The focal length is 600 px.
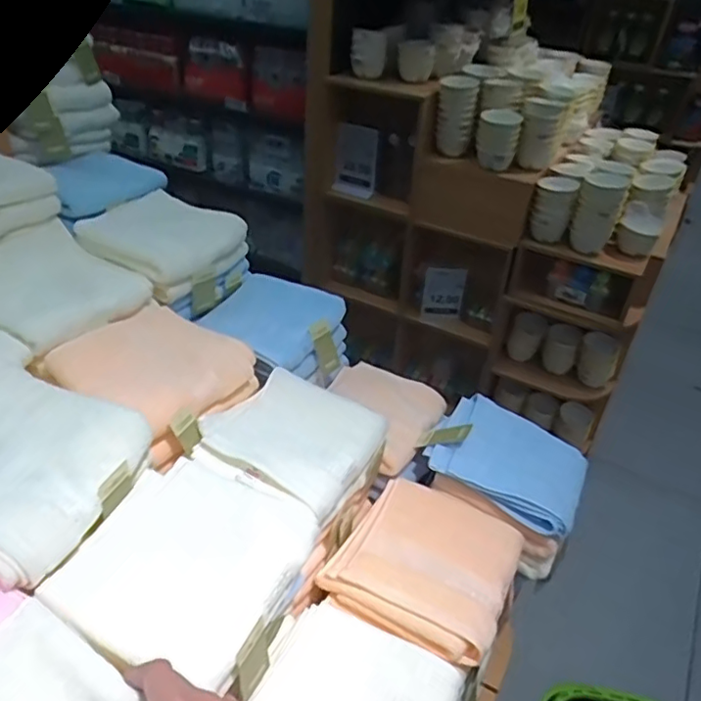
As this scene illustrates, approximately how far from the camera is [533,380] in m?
2.168

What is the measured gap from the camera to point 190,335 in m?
0.742

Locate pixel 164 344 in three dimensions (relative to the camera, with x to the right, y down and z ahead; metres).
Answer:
(-0.222, -0.008, 0.717)

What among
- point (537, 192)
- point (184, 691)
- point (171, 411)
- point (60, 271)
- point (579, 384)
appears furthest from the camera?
point (579, 384)

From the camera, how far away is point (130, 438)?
0.580m

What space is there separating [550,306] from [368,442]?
1461 millimetres

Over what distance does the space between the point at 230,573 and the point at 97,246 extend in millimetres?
501

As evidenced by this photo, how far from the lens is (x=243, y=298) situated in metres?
0.934

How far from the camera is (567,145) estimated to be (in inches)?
87.22

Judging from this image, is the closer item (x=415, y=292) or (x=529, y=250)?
(x=529, y=250)

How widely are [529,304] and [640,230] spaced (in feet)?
1.324

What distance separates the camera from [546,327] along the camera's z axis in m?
2.078

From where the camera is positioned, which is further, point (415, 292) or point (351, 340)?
point (351, 340)

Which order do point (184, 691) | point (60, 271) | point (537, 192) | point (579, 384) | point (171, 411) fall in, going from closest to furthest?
point (184, 691), point (171, 411), point (60, 271), point (537, 192), point (579, 384)

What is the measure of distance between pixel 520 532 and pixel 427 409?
23.5 cm

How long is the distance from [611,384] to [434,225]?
84.4cm

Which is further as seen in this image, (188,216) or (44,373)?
(188,216)

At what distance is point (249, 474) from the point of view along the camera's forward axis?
63.2 cm

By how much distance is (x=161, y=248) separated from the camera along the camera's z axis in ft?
2.755

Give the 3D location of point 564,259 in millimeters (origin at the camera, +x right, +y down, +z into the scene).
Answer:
(680, -288, 1901)

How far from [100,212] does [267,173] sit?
67.76 inches

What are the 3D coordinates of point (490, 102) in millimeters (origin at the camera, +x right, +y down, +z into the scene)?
(433, -771, 1857)

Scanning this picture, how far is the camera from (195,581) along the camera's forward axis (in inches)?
22.29
